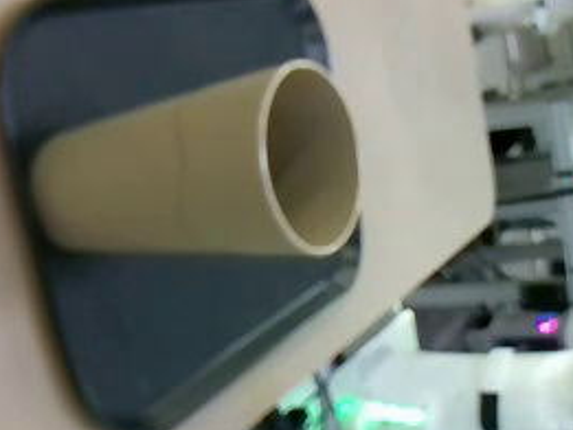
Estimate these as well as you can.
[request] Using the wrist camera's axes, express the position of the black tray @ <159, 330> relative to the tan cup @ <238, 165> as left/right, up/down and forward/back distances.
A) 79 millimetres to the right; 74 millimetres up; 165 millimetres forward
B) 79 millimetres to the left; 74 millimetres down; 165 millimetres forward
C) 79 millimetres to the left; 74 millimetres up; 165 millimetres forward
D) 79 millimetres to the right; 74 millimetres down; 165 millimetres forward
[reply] B
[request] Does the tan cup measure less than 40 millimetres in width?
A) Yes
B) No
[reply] B
